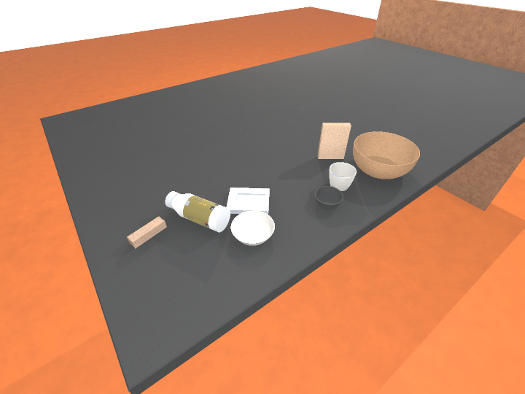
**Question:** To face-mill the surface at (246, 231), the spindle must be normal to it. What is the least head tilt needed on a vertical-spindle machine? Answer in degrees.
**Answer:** 0

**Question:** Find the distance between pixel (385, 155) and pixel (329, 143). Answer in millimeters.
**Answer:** 135

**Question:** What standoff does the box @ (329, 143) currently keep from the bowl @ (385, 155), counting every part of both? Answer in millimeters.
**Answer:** 14

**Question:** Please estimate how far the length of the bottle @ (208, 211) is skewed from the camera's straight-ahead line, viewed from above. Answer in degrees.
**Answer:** 62

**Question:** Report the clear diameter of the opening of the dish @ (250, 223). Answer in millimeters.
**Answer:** 71

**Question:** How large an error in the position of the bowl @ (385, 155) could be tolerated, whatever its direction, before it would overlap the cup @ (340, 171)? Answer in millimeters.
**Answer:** 23

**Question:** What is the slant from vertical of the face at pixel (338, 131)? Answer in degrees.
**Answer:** 0

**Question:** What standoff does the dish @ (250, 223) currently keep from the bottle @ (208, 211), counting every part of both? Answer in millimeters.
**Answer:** 11

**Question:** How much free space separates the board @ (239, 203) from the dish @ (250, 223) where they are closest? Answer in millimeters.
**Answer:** 8

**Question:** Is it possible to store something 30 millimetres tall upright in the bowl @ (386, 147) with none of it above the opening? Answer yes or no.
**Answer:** yes

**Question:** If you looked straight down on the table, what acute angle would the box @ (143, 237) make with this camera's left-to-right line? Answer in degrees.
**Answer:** 50

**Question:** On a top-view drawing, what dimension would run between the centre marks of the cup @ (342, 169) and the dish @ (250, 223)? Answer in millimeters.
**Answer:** 213

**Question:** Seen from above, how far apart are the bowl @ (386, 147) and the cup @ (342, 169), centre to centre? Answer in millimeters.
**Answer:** 112

